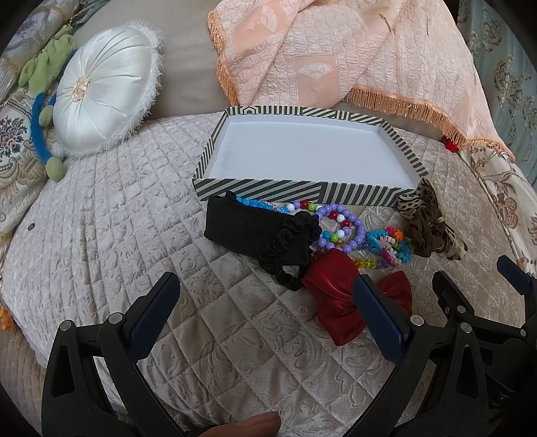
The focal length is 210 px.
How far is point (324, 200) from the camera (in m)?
0.242
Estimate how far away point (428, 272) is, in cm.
17.8
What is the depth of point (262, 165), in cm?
29.3
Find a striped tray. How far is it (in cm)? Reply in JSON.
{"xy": [271, 157], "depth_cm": 30.6}
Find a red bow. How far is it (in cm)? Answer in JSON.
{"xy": [329, 278], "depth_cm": 15.7}
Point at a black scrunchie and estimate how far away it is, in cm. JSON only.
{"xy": [278, 238], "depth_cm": 16.3}
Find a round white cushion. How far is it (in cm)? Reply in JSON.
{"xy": [121, 85], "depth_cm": 30.1}
